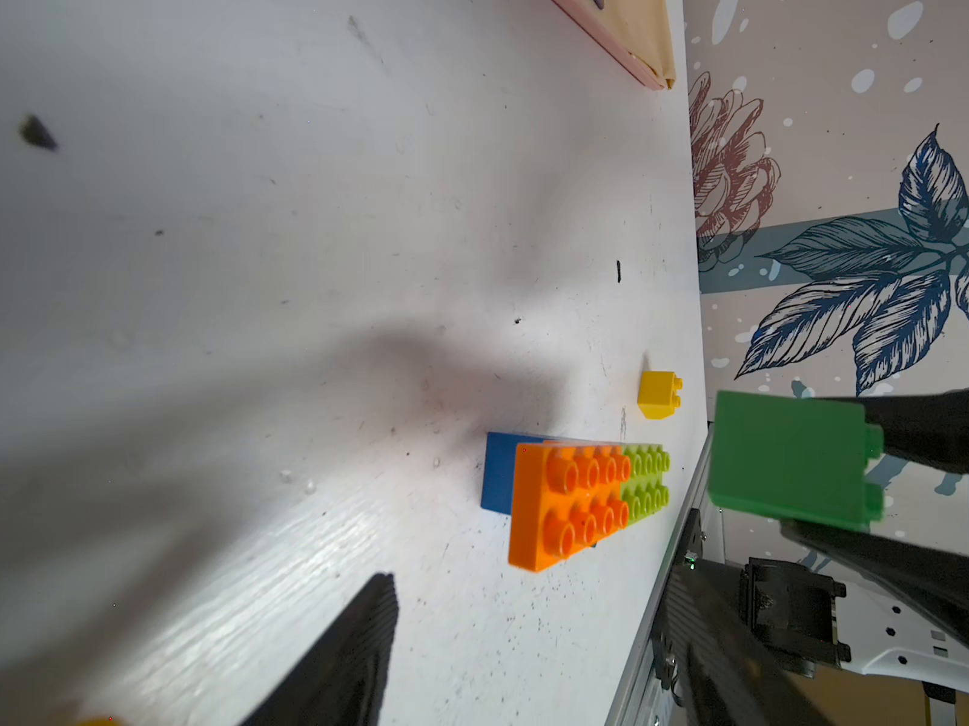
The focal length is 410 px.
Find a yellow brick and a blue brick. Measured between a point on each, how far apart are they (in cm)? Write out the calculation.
Yellow brick: pixel (658, 394), depth ~ 35.8 cm
Blue brick: pixel (498, 477), depth ~ 18.0 cm
Difference in the image plane ~ 12.8 cm
Depth difference = 35.8 - 18.0 = 17.8 cm
Distance = sqrt(difference in the image plane**2 + depth difference**2) = sqrt(12.8**2 + 17.8**2) = 21.9 cm
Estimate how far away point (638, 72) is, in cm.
34.5
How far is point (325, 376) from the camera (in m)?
0.120
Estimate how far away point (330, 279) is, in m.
0.121
